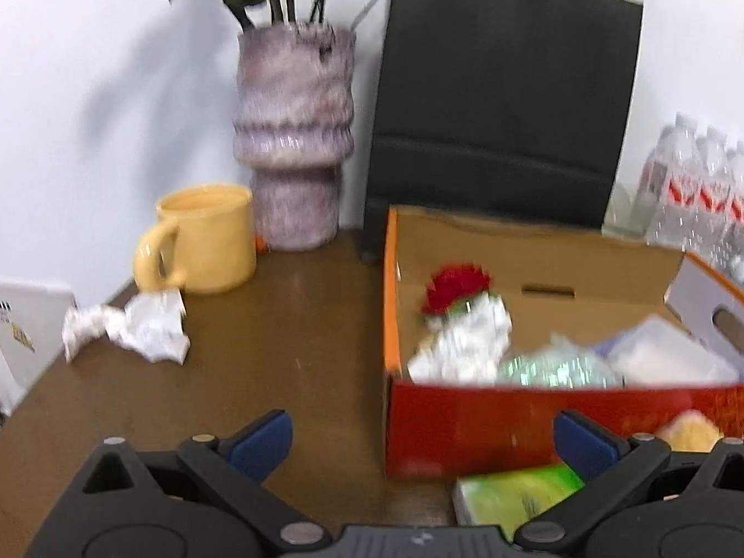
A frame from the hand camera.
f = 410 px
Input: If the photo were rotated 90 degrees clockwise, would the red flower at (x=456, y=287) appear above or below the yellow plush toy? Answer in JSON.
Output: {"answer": "above"}
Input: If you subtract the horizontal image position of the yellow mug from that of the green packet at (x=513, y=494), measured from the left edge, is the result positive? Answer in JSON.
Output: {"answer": "yes"}
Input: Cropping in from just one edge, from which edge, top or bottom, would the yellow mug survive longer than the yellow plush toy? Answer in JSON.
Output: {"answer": "bottom"}
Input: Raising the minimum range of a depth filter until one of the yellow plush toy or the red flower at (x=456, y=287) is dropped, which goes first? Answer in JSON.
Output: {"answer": "the yellow plush toy"}
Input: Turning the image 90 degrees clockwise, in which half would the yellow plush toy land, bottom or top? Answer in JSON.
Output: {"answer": "bottom"}
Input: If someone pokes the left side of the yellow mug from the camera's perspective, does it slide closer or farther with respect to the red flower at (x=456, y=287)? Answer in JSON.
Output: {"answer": "closer"}
